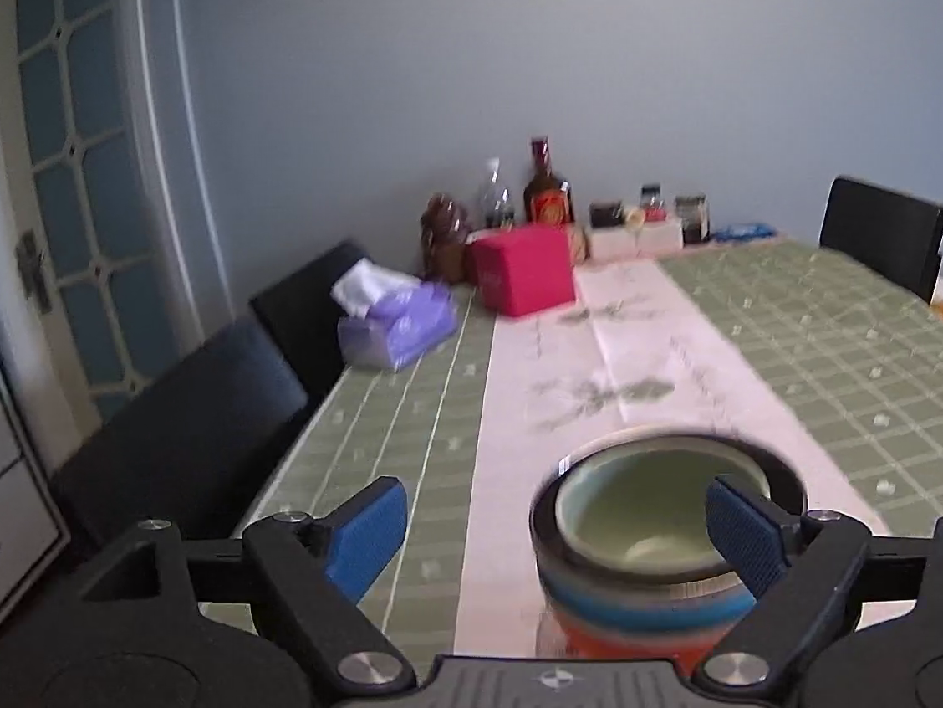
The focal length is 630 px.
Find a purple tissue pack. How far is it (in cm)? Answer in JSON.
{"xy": [410, 320], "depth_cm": 84.3}
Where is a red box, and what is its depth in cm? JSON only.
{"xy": [522, 268], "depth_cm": 94.3}
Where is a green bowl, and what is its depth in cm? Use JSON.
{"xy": [634, 502], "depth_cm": 31.0}
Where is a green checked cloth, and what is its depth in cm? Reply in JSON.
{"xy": [926, 419], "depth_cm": 50.2}
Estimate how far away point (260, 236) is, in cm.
130.8
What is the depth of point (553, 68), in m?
1.21
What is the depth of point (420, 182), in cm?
127.7
